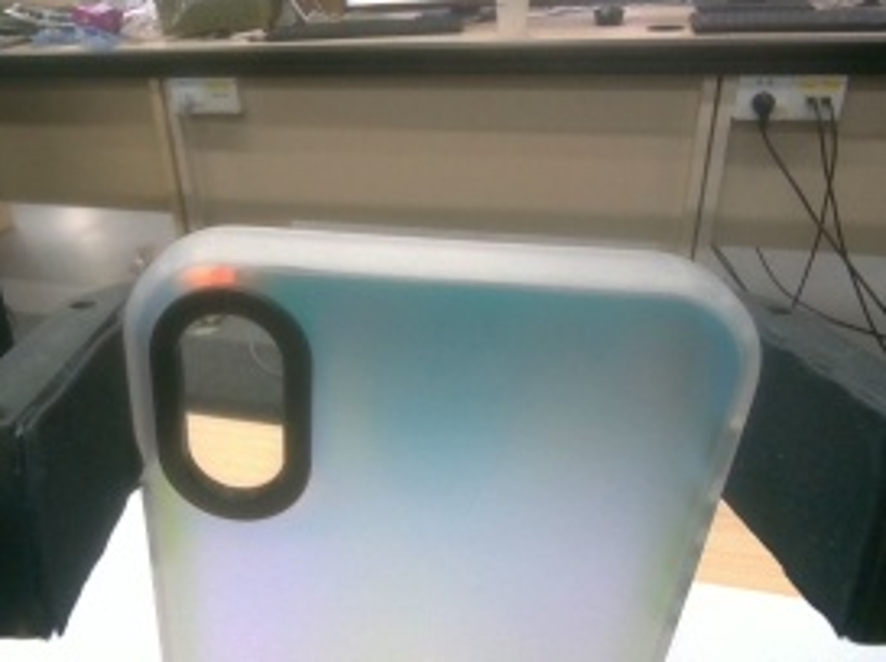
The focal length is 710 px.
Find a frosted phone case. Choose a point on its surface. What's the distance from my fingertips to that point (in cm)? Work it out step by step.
Where the fingertips would meet: at (409, 314), depth: about 11.2 cm
Frosted phone case: at (475, 527), depth: about 8.4 cm
Ahead = object depth - fingertip depth = 8.4 - 11.2 = -2.8 cm
Right of the fingertips: about 0.6 cm
Down from the fingertips: about 2.4 cm
Straight-line distance = sqrt(ahead^2 + right^2 + down^2) = sqrt((-2.8)^2 + 0.6^2 + 2.4^2) = 3.7 cm
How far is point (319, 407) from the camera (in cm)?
7.9
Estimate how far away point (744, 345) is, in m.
0.075
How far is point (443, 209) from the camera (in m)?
1.625
